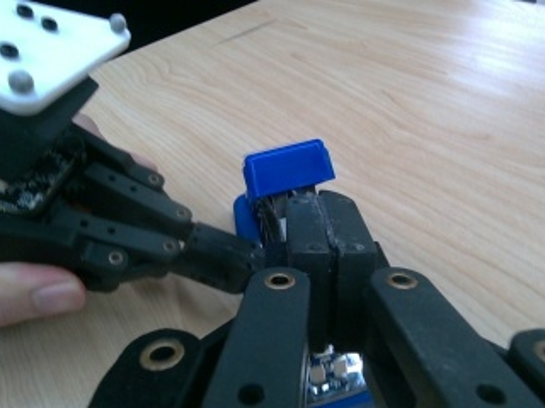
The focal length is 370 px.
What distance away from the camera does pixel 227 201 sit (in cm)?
24.8

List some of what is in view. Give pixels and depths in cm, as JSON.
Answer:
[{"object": "raised blue lid", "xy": [286, 167], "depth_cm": 13.1}]

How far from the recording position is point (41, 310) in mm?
137

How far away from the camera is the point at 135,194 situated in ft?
0.536

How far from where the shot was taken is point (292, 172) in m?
0.131

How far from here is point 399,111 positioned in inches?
11.45

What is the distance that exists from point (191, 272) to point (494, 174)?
19.7 cm

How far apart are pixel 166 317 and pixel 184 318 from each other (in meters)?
0.011

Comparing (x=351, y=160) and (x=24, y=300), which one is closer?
(x=24, y=300)

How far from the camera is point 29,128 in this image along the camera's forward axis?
11.7 cm

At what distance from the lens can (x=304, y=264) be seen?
74 millimetres

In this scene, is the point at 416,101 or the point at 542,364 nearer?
the point at 542,364

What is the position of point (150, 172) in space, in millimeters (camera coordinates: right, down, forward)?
(-57, -15, 178)

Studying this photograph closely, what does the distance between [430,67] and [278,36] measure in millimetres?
174

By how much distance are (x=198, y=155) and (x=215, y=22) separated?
0.872 feet

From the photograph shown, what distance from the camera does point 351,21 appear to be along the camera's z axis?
420 mm

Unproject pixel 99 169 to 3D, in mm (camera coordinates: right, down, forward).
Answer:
(-74, -15, 163)

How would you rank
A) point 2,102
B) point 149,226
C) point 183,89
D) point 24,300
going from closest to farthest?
1. point 2,102
2. point 24,300
3. point 149,226
4. point 183,89
